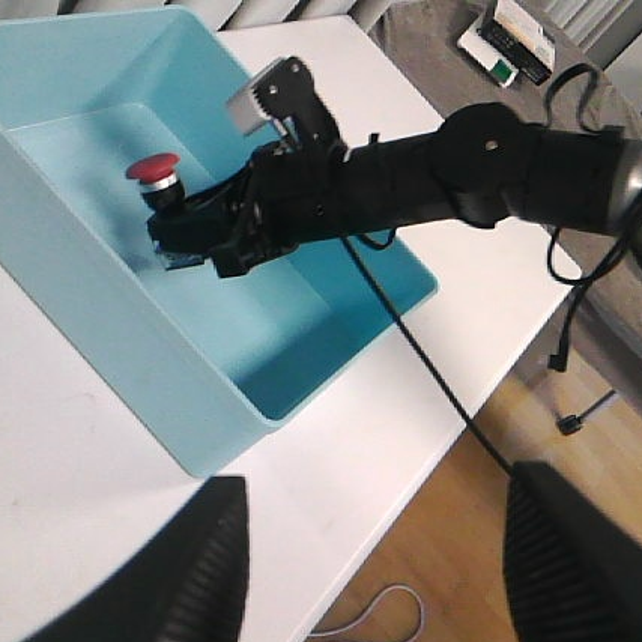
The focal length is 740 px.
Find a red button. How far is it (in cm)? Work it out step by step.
Pixel: (158, 166)
Endpoints: (131, 178), (179, 157)
Size in pixels = sqrt((179 - 131)^2 + (178 - 157)^2) = 52 px
Actual size ≈ 3.5 cm
Depth = focal length * actual size / size in pixels = 740 * 3.5 / 52 = 49.8 cm
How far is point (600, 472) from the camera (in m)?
2.09
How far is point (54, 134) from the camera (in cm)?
57.5
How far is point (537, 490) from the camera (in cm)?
10.5
